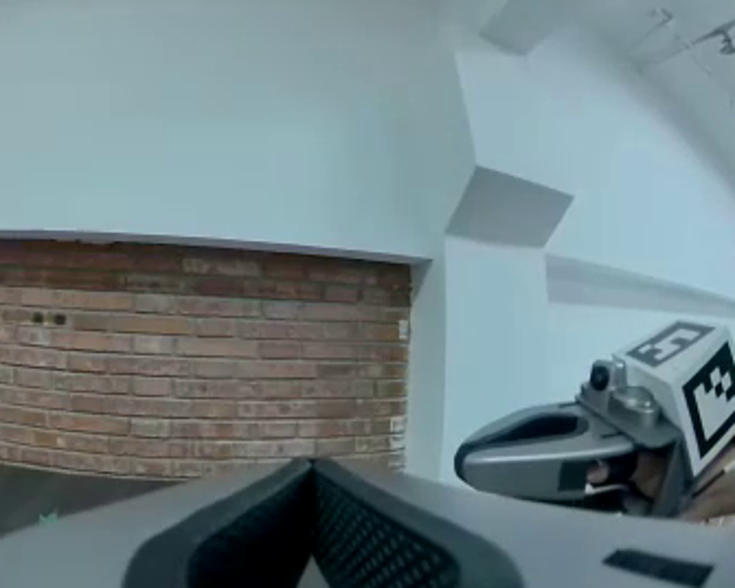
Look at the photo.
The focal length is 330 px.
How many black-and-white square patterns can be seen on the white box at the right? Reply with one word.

Two

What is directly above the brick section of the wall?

A smooth, pale wall

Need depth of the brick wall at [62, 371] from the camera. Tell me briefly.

The z-distance from the camera to the brick wall at [62, 371] is 65.9cm.

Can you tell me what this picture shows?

A wrist-style camera view over dark gripper fingers shows a room with pale walls and a brick section, with another hand-held gripper bearing black-and-white square patterns on the right.

